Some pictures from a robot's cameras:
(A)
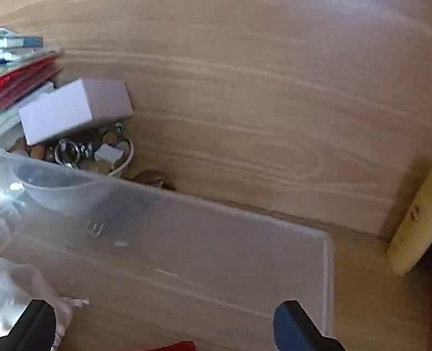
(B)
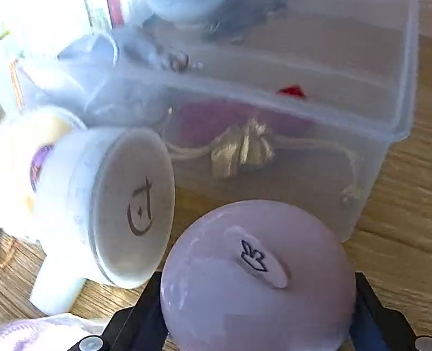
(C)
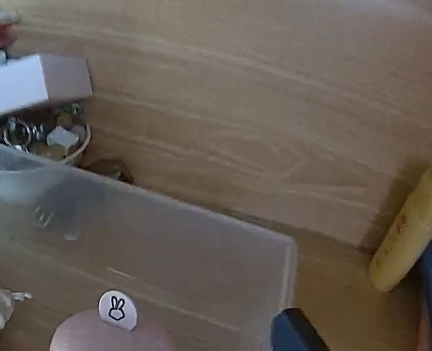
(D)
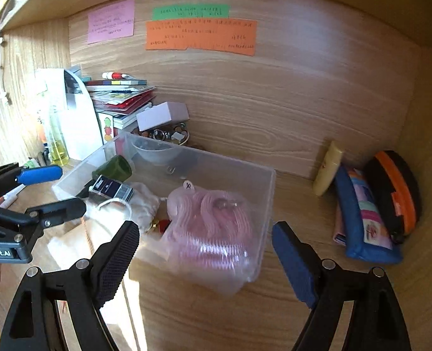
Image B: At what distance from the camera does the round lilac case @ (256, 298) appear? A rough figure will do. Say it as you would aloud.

Eighty-one millimetres.

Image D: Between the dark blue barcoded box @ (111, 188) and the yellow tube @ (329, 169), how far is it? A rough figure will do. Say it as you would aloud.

Three hundred thirty-three millimetres.

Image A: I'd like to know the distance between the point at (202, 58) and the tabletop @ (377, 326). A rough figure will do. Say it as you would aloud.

Two hundred fifty-nine millimetres.

